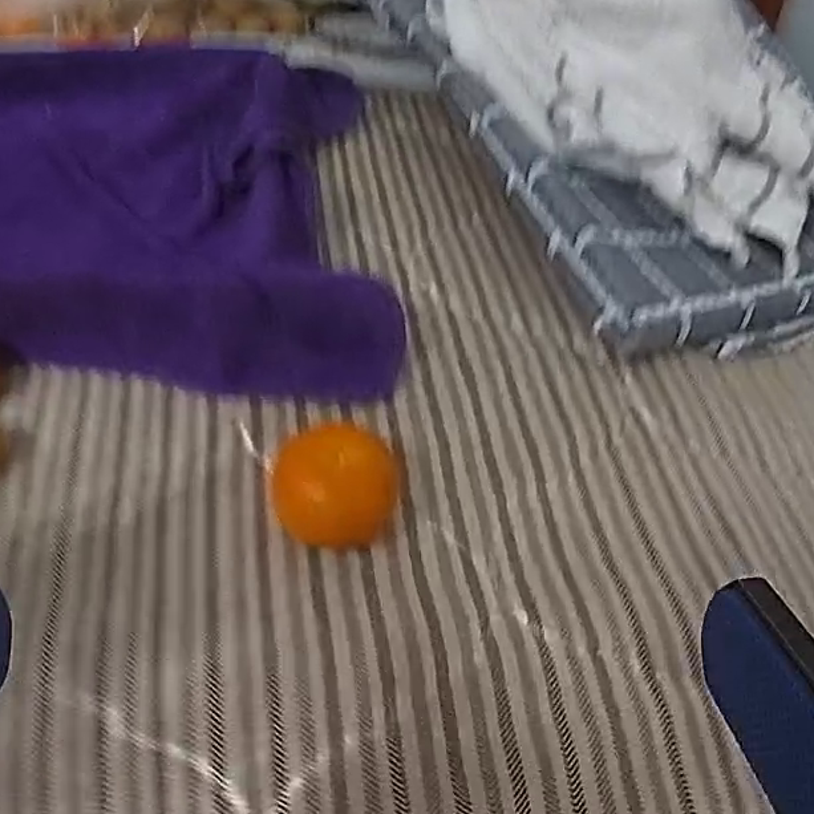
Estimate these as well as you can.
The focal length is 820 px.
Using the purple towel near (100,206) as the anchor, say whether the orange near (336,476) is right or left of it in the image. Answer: right
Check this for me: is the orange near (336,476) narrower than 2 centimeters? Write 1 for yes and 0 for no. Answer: 0
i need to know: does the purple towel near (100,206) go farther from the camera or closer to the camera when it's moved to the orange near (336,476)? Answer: closer
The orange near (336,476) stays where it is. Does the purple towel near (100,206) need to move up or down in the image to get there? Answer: down
